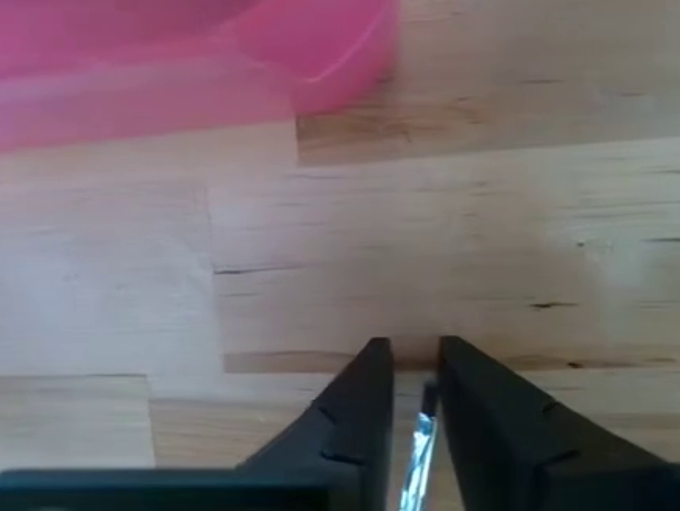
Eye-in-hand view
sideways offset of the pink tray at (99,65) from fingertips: left by 7 cm
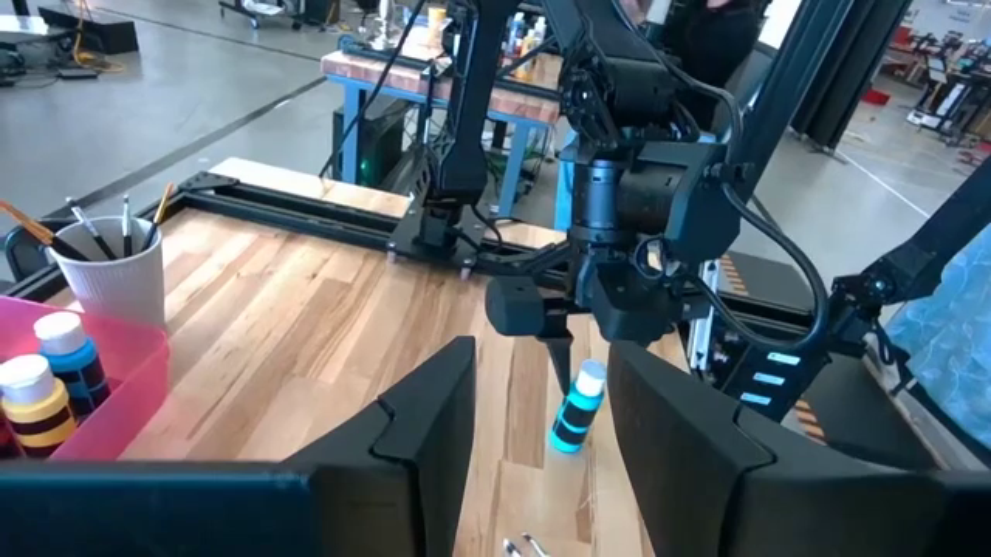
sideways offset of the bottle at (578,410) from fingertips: right by 6 cm
